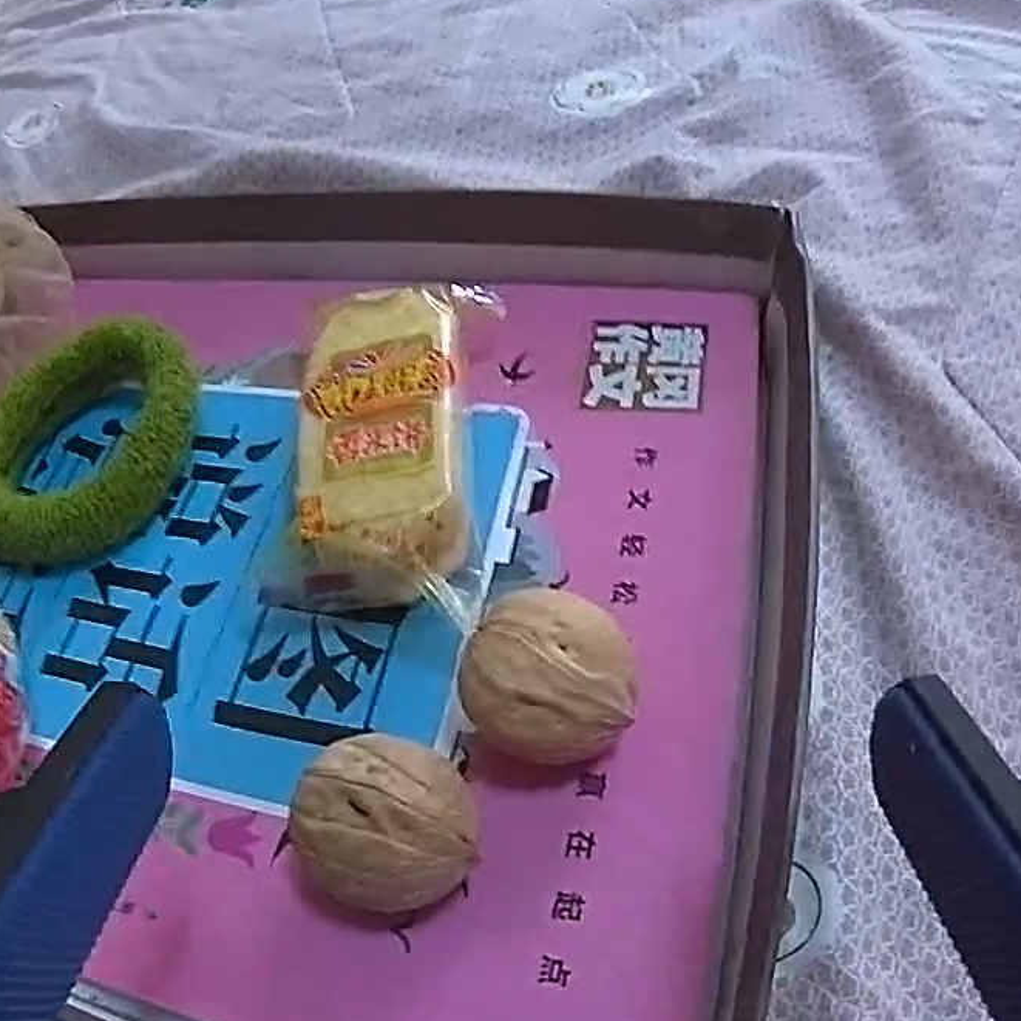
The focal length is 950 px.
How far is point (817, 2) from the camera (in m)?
0.37
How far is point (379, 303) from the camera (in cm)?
23.8
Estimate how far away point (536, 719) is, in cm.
16.4
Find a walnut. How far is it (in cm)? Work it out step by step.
Location: (549, 674)
Edge pixels: (461, 665), (636, 690)
Size in the image = √((636 − 461)² + (690 − 665)²) = 177 px
True size ≈ 3.2 cm
Distance = focal length × true size / size in the image = 950 × 3.2 / 177 = 17.2 cm
